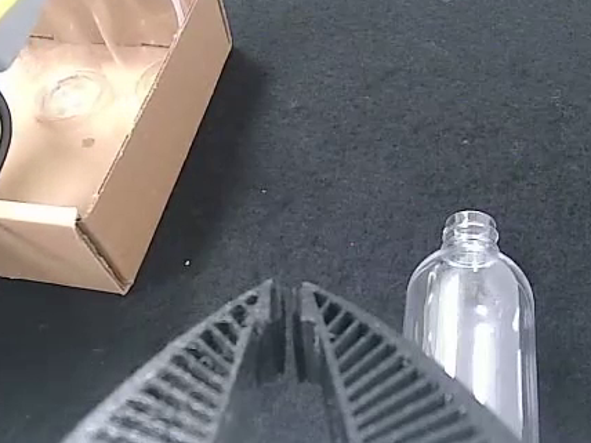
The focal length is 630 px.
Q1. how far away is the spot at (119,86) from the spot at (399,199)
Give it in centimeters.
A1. Somewhere around 15.4 cm.

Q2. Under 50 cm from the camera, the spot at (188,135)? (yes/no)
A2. yes

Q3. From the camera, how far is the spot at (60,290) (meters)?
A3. Somewhere near 0.256 m.

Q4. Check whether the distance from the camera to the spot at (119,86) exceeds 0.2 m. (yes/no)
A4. yes

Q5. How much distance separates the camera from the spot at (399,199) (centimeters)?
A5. Maybe 25.5 cm.

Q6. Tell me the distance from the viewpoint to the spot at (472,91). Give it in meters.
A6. 0.281 m from the camera.

